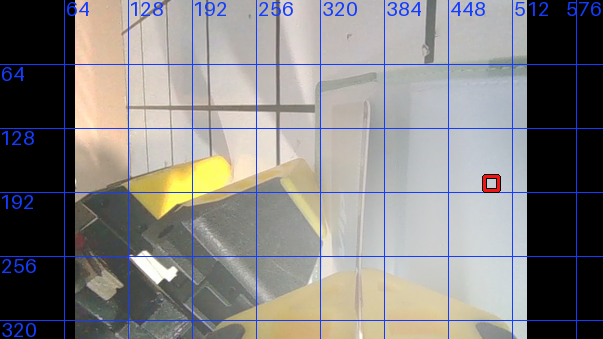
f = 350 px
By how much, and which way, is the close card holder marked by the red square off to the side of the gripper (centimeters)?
right: 4.2
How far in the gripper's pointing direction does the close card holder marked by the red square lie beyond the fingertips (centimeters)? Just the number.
2.5
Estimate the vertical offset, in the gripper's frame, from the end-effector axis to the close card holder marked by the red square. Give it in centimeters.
up: 1.8
